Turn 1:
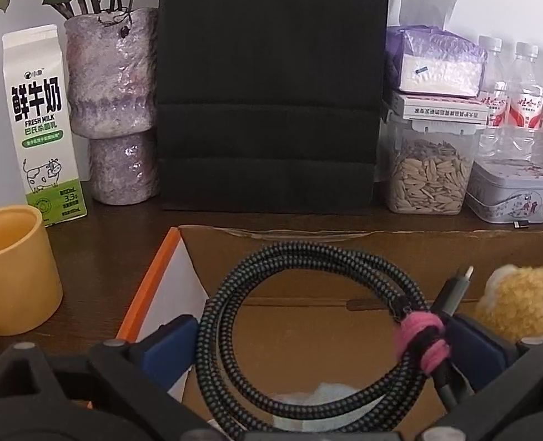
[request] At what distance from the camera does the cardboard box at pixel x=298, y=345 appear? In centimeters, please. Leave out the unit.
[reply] 28.9
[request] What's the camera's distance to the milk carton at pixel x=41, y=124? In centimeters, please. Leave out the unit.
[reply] 40.8
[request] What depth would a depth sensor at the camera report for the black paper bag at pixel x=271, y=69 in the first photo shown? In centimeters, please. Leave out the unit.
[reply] 42.5
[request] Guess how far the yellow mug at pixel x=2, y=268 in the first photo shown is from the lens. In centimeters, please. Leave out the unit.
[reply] 26.3
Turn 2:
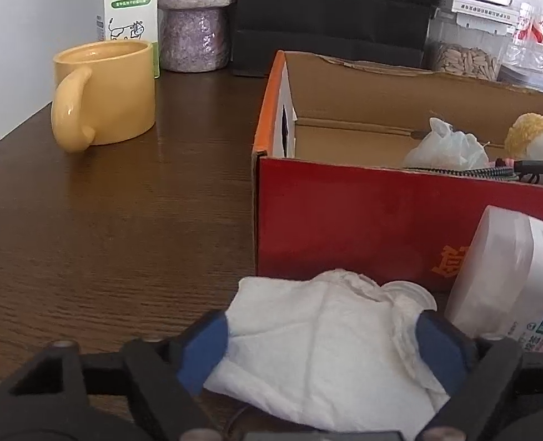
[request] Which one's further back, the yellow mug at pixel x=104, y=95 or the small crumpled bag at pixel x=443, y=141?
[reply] yellow mug
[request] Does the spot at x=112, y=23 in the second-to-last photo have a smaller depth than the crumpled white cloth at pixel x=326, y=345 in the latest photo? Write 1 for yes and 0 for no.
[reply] 0
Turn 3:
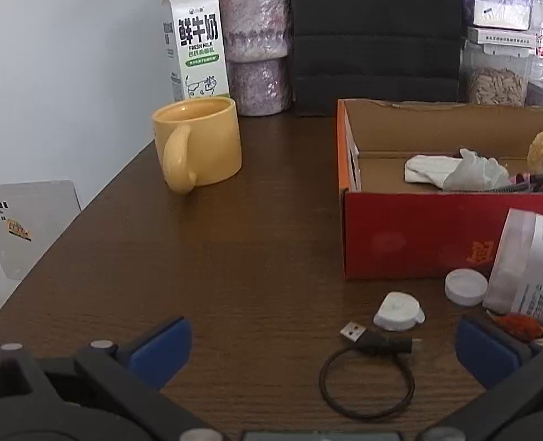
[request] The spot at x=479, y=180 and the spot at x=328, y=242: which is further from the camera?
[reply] spot at x=328, y=242
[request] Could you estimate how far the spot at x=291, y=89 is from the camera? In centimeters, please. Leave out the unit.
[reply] 66.4
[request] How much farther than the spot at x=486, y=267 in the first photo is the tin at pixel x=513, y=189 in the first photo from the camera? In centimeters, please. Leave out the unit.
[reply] 13.1
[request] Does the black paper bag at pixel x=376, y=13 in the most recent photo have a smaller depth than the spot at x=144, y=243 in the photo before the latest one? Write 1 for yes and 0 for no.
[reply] 0
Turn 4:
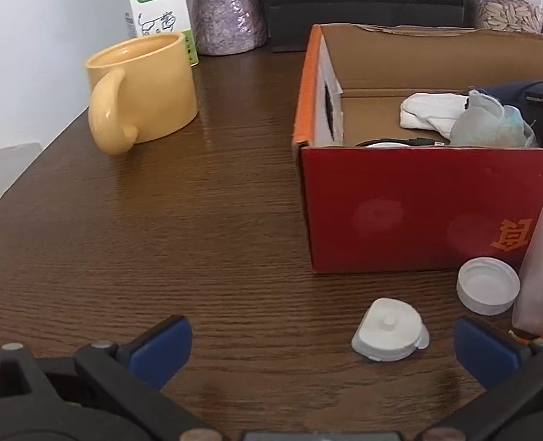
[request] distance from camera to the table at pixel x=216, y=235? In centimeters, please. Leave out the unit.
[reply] 23.7
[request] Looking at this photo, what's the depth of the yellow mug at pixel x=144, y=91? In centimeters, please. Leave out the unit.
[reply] 31.7
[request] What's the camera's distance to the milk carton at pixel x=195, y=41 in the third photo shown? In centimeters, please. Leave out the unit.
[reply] 54.7
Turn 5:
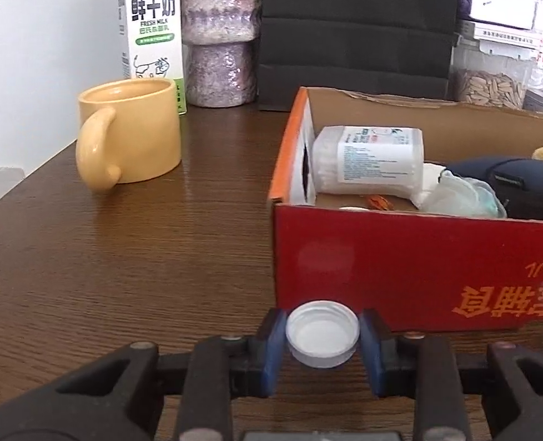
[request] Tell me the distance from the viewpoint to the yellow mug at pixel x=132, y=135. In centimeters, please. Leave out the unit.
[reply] 33.1
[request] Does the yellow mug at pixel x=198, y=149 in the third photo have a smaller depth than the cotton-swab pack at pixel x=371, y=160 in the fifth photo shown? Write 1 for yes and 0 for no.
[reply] 0
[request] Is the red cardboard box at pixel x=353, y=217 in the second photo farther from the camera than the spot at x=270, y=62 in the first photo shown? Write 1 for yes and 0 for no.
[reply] 0
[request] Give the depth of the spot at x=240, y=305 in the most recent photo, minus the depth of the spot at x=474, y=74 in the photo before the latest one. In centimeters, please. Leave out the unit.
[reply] -10.8
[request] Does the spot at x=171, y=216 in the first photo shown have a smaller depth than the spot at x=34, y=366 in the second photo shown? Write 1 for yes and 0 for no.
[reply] 0
